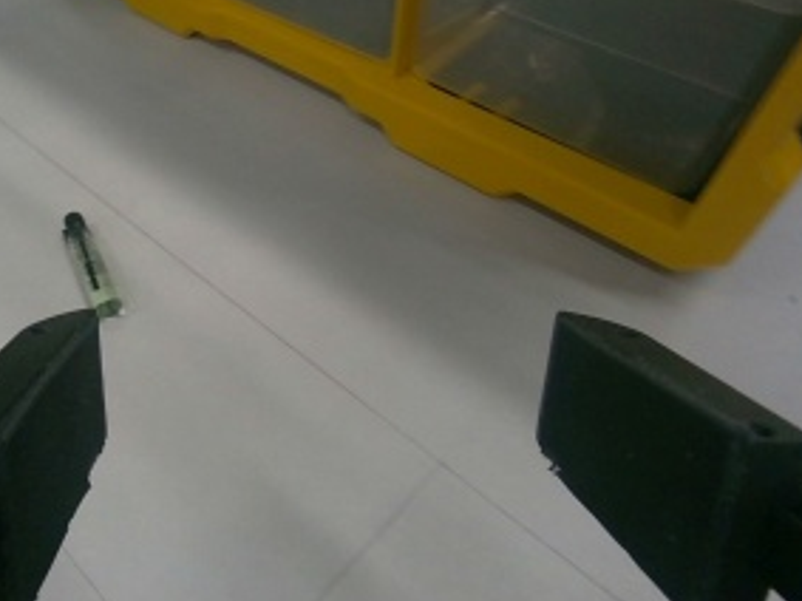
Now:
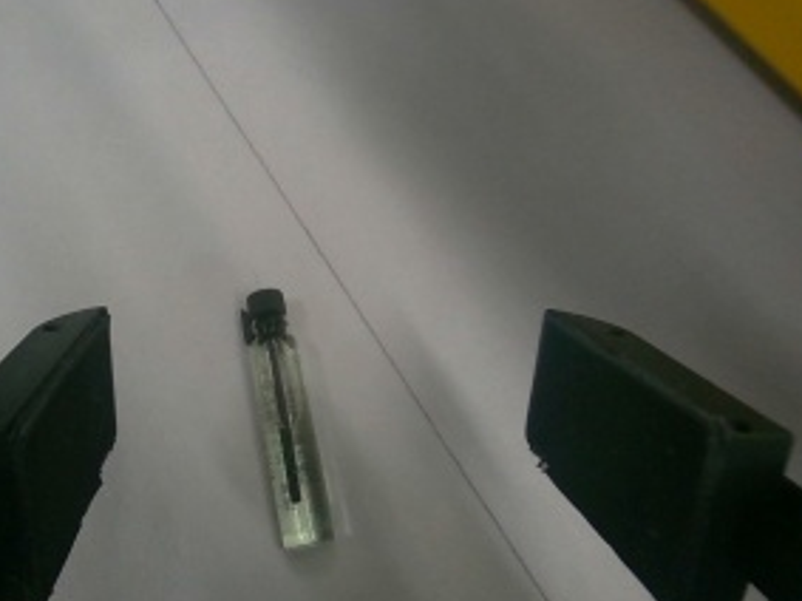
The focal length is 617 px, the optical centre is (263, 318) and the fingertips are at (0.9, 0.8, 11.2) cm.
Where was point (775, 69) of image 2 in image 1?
[322, 92]
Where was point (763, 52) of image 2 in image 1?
[314, 86]
